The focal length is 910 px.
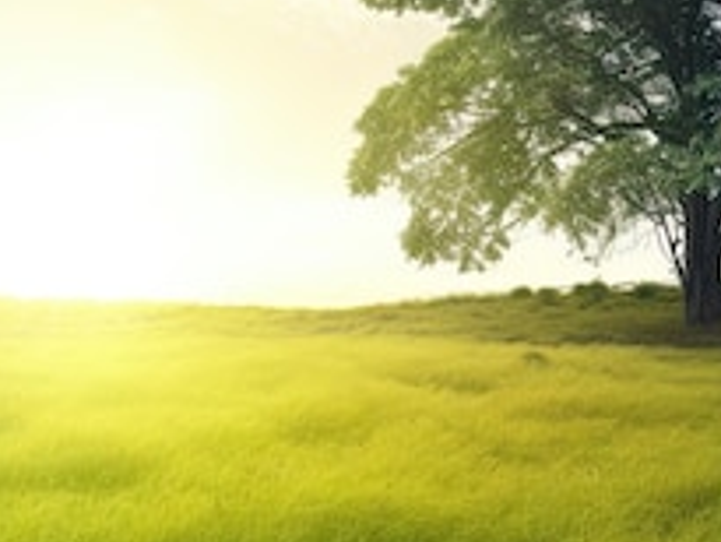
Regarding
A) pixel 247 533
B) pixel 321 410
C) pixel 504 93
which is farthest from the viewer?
pixel 504 93

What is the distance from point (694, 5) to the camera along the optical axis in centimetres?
2096

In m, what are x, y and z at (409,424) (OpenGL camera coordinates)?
(0.41, -1.34, -8.20)

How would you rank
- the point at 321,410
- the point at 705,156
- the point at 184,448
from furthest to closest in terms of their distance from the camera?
the point at 705,156
the point at 321,410
the point at 184,448

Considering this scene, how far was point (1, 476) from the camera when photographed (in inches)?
233

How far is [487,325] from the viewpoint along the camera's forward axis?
24.8 m

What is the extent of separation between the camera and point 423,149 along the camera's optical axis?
22.3 metres

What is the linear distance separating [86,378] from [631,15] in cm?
1549

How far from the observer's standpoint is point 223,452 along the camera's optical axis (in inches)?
266

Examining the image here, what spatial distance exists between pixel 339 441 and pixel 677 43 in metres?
17.2

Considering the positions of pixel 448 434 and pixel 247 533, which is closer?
pixel 247 533

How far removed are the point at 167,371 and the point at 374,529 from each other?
864 centimetres

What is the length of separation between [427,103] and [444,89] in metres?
0.54

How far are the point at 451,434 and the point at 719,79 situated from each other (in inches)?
516

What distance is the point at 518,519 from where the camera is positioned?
15.9ft

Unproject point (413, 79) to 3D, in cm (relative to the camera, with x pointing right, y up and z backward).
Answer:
(123, 467, -2187)

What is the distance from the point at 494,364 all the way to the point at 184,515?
9.16m

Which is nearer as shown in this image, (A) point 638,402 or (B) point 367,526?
(B) point 367,526

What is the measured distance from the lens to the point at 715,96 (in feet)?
61.4

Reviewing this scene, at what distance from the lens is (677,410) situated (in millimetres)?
9450

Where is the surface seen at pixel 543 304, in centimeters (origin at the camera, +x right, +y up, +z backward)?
(553, -97, -2838)

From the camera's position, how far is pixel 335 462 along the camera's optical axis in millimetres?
6542

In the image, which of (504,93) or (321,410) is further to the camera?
(504,93)
